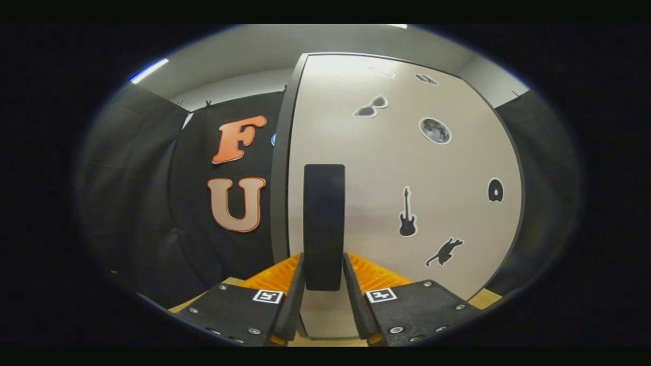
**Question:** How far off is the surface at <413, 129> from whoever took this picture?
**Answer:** approximately 179 mm

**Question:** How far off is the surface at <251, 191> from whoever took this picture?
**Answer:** approximately 700 mm

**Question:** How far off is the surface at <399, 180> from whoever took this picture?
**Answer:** approximately 167 mm

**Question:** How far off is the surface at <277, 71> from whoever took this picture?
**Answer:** approximately 1363 mm

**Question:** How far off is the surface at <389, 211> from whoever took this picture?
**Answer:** approximately 162 mm

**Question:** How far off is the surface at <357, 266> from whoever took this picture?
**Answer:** approximately 114 mm

